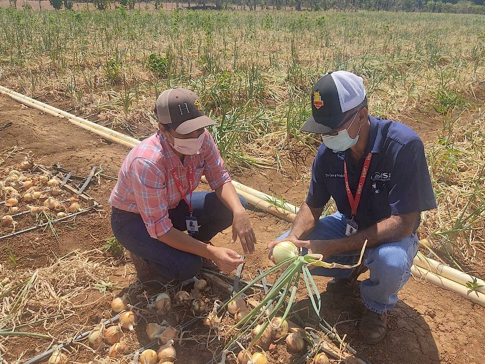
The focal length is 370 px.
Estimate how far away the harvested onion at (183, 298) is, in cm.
186.9
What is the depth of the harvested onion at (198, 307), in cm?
183.7
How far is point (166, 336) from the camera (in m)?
1.68
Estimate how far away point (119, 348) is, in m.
1.62
